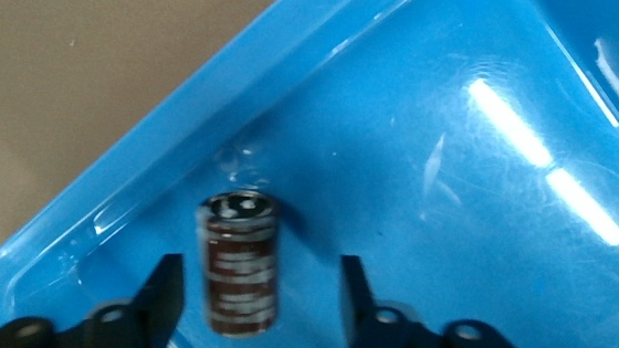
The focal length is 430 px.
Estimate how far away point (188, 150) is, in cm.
15.5
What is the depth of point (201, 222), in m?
0.149
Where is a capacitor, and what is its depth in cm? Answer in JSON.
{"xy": [235, 220], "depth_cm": 14.6}
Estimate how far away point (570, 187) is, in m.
0.148
